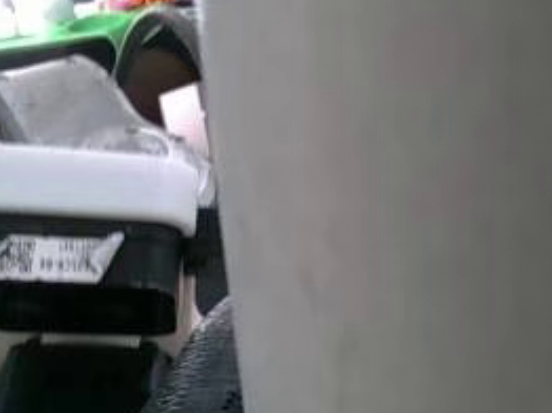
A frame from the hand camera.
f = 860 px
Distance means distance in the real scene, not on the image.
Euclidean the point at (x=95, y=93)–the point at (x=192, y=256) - 117 mm
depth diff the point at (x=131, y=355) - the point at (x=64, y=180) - 37 mm
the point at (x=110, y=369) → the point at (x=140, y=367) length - 6 mm
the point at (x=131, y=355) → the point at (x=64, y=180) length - 54 mm
